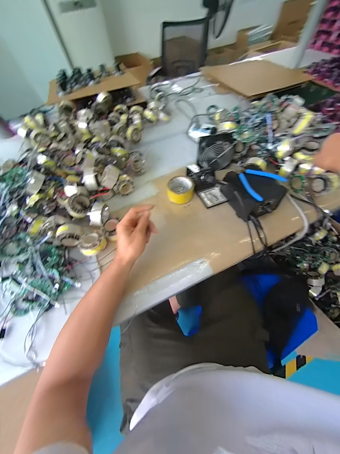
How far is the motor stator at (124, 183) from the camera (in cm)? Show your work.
Edges: (129, 176), (119, 195)
Physical size ≈ 7.3 cm
Size in the image = √((129 - 119)² + (195 - 176)²) = 21 px
Focal length ≈ 170 px
Distance from the camera = focal length · physical size / size in the image = 170 · 7.3 / 21 = 59.1 cm
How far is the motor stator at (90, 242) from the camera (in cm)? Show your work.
Edges: (80, 251), (103, 235)
Physical size ≈ 7.7 cm
Size in the image = √((103 - 80)² + (251 - 235)²) = 28 px
Distance from the camera = focal length · physical size / size in the image = 170 · 7.7 / 28 = 46.8 cm
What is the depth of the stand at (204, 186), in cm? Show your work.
Edges: (193, 164), (215, 206)
Physical size ≈ 15.6 cm
Size in the image = √((215 - 193)² + (206 - 164)²) = 47 px
Distance from the camera = focal length · physical size / size in the image = 170 · 15.6 / 47 = 56.4 cm
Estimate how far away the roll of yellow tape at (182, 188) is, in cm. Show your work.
Edges: (180, 176), (180, 204)
Physical size ≈ 9.4 cm
Size in the image = 204 - 176 = 28 px
Distance from the camera = focal length · physical size / size in the image = 170 · 9.4 / 28 = 57.1 cm
